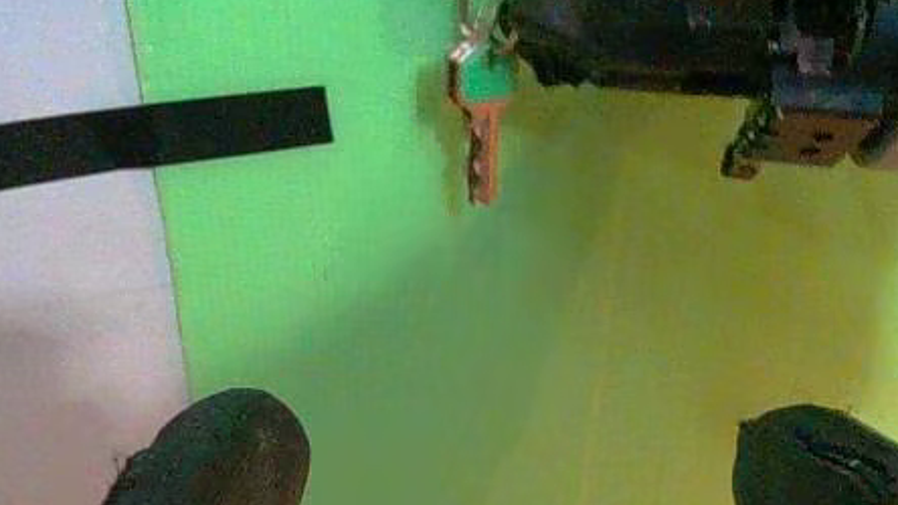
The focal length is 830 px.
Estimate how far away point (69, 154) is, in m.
0.223
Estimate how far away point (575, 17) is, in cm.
21.4
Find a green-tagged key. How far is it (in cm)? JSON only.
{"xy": [478, 69], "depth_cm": 24.6}
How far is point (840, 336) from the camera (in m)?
0.402
